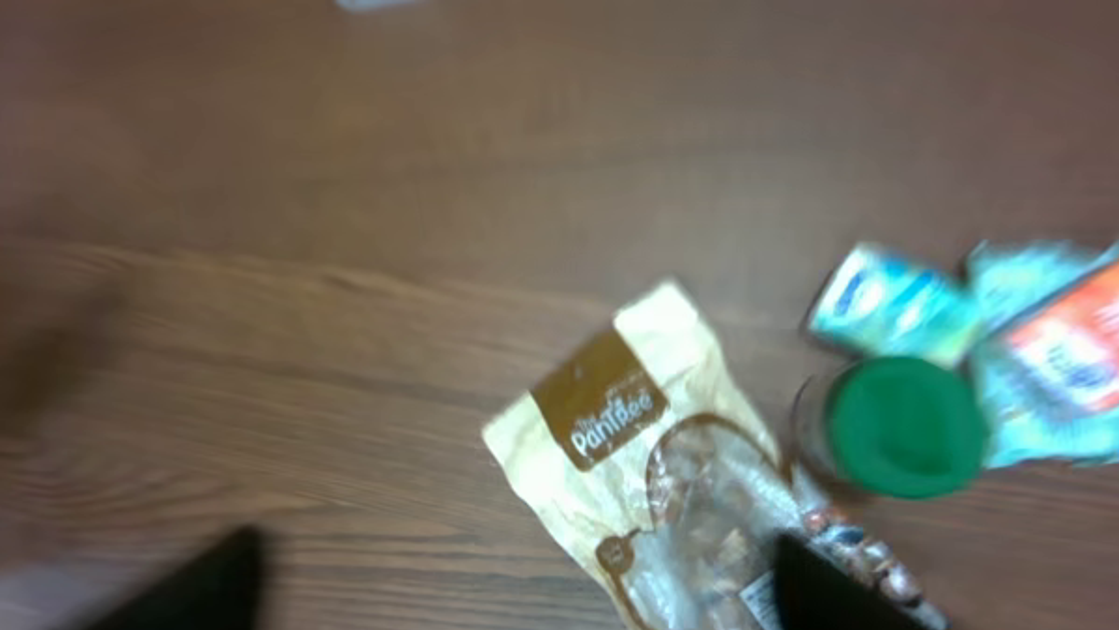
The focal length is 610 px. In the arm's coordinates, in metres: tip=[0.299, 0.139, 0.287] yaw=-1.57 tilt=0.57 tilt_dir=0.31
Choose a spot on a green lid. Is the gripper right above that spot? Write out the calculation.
Green lid: at (905, 427)
Spot straight below the gripper: (619, 445)
Gap right in the image ≈ 0.132 m
Gap up in the image ≈ 0.014 m
Image right, in the arm's axes = (cos(yaw), sin(yaw)) = (cos(-1.57), sin(-1.57)) = (0.001, -1.000)
Image up, in the arm's axes = (-sin(yaw), cos(yaw)) = (1.000, 0.001)
Move = gap right × image right + gap up × image up = 0.132 × (0.001, -1.000) + 0.014 × (1.000, 0.001) = (0.014, -0.132) m
New position = tip + move = (0.299, 0.139) + (0.014, -0.132) = (0.313, 0.007) m
Length of the move = √(0.014² + (-0.132)²) = 0.133 m
Lined up (within 0.02 m)? 0.133 ≥ 0.02, so no
